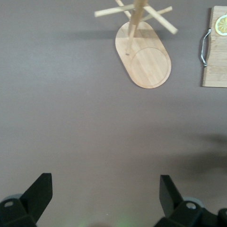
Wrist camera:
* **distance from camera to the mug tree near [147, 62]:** 57.7 cm.
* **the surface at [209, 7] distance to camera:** 55.1 cm.
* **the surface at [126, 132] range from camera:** 63.0 cm.
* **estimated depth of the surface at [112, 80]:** 59.8 cm.
